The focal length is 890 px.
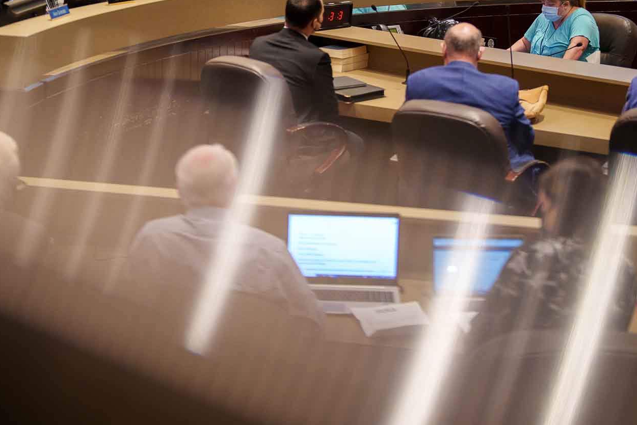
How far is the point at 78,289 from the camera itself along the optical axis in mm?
2255

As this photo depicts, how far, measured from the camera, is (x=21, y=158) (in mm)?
3010

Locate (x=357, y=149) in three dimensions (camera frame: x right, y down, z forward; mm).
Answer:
(165, -267, 3733)

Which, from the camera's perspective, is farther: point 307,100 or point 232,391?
point 307,100

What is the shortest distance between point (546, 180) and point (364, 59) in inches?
91.4

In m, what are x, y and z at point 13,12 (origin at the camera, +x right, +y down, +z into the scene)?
(-1.10, -0.72, 3.14)

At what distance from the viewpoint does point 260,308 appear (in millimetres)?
1986

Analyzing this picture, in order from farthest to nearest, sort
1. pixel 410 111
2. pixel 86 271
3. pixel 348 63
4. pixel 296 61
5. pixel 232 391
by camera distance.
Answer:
1. pixel 348 63
2. pixel 296 61
3. pixel 410 111
4. pixel 86 271
5. pixel 232 391

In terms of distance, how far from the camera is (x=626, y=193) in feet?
10.3

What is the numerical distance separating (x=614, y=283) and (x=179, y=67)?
7.76 ft

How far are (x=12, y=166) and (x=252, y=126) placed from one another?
3.71ft

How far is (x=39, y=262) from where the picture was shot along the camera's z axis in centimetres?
220

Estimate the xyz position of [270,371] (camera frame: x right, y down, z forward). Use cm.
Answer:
(-11, 36, 201)

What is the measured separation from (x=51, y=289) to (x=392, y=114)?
2.06 metres

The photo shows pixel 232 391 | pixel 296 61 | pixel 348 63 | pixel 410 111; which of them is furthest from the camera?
pixel 348 63

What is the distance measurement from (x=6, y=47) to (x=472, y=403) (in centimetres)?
196

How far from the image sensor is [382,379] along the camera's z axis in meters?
2.27

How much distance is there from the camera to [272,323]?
1.98 metres

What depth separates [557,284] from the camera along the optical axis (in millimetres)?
2148

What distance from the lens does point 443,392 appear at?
2.10m

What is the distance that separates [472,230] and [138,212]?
927mm
